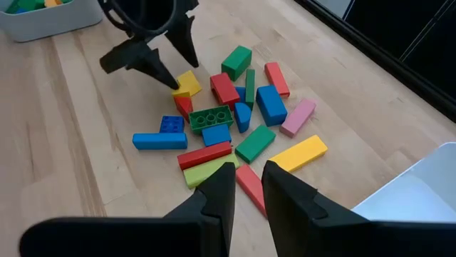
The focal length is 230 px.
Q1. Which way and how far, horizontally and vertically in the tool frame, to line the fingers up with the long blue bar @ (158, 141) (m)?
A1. left 0.113 and down 0.077

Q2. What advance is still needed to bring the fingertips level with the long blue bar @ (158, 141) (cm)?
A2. 20.6

